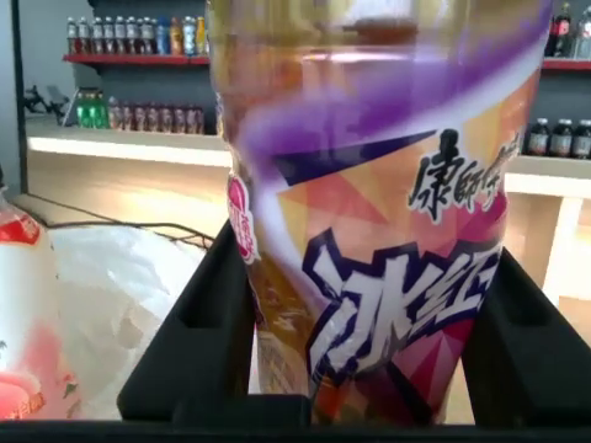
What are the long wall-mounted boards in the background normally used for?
Holding and displaying items
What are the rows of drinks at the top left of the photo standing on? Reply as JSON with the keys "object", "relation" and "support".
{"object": "rows of drink bottles", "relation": "on", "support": "red shelf"}
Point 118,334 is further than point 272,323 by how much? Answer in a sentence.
My estimate is 12.1 inches.
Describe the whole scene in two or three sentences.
A bottle with a colorful orange and purple label bearing Chinese characters fills the middle of the view, with black gripper parts around its lower end. A white and red container is partly visible at the left edge, near some whitish plastic-like material. In the background, rows of drink bottles stand on a counter and on red shelves against a gray wall.
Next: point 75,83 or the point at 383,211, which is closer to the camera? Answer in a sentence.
The point at 383,211 sits closer.
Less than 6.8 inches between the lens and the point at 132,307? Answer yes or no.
No
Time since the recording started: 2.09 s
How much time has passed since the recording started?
2.09 seconds have passed since the recording started.
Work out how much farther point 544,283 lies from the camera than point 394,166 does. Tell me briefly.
About 13.7 inches.
